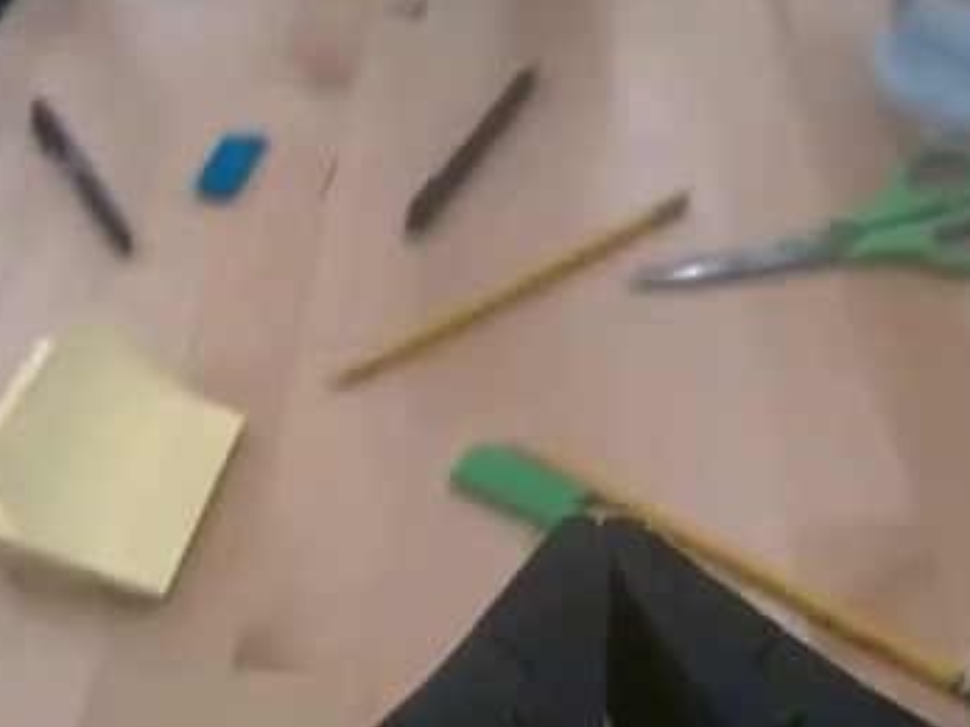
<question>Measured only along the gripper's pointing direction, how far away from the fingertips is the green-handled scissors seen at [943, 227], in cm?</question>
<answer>30.9 cm.</answer>
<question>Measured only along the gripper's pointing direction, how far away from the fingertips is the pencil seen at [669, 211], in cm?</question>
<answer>33.0 cm.</answer>
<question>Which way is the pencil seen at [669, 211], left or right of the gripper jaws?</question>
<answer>Right.</answer>
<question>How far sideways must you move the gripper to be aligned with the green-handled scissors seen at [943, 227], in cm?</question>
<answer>17.8 cm to the right.</answer>
